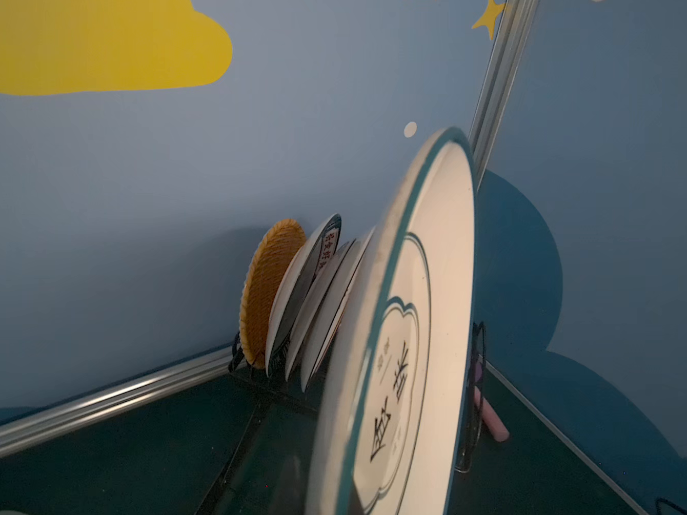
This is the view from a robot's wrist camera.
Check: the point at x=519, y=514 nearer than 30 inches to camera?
Yes
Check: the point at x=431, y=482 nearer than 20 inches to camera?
Yes
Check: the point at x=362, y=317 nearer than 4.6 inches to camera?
Yes
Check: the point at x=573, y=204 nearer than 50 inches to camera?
Yes
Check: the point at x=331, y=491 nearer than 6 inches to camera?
Yes
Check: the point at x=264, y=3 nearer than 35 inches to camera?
Yes
